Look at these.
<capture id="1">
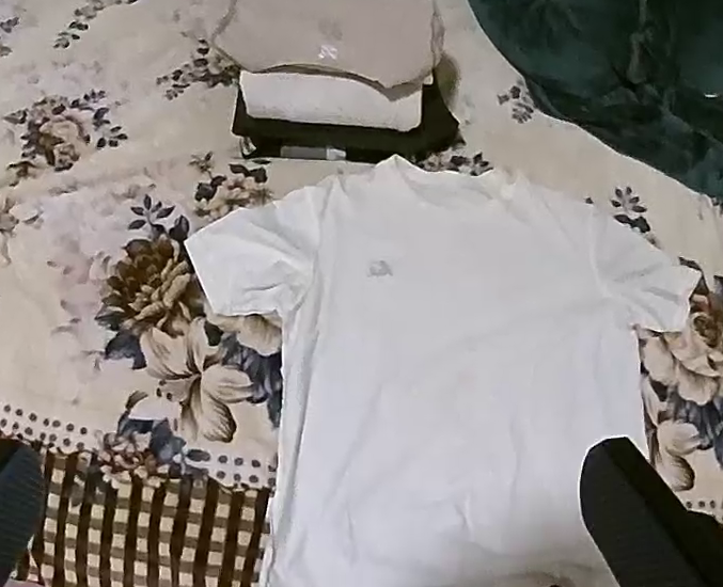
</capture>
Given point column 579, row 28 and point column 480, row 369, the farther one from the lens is point column 579, row 28.
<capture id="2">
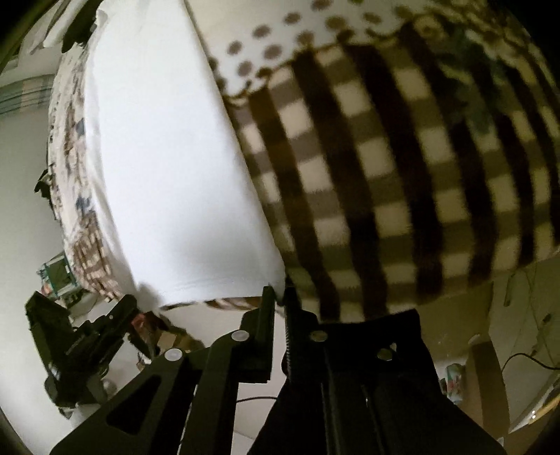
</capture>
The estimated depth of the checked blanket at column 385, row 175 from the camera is 9 cm.
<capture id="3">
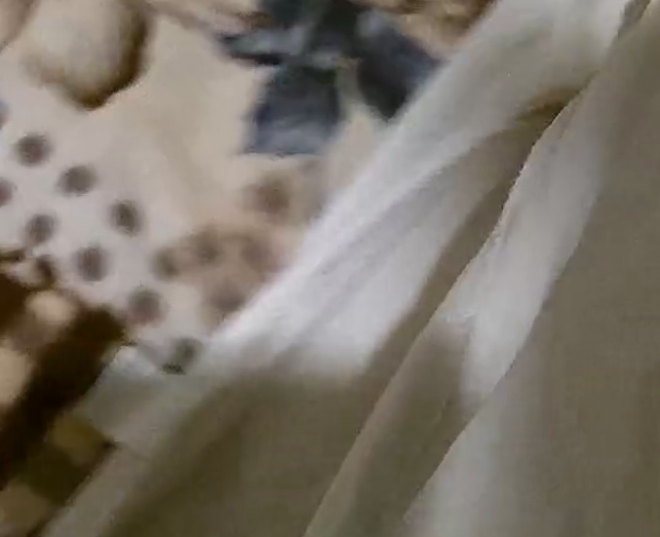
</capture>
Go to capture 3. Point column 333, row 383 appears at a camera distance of 19 cm.
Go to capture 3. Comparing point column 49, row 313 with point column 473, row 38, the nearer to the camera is point column 49, row 313.
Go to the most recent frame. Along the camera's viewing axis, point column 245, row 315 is 19 cm out.
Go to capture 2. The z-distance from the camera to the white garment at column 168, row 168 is 14 cm.
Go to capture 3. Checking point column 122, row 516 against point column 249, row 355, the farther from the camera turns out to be point column 249, row 355.
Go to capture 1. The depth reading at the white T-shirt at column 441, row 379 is 75 cm.
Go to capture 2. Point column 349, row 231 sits 11 cm from the camera.
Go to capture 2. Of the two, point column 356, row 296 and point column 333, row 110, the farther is point column 356, row 296.
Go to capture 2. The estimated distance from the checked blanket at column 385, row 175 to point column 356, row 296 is 7 cm.
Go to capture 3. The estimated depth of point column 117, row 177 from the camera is 19 cm.
